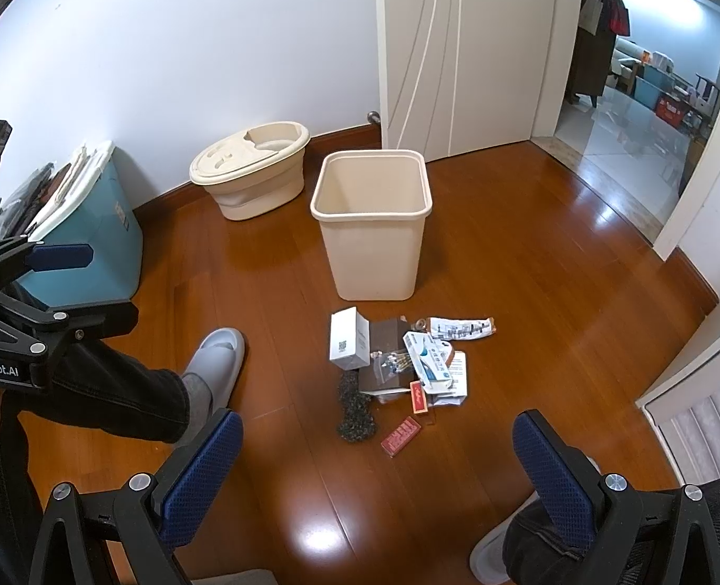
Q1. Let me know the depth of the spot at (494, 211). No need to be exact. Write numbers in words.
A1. nine hundred twenty-two millimetres

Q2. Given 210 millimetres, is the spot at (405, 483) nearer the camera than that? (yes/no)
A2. no

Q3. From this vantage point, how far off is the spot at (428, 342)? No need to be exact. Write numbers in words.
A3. five hundred sixty-eight millimetres

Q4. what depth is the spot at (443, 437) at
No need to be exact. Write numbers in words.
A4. five hundred twenty-eight millimetres

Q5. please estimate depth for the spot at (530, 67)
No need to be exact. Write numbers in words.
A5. nine hundred twenty-three millimetres

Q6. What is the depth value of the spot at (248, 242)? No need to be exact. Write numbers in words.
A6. eight hundred eighty-five millimetres

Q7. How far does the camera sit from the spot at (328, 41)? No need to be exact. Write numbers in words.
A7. eight hundred forty-eight millimetres

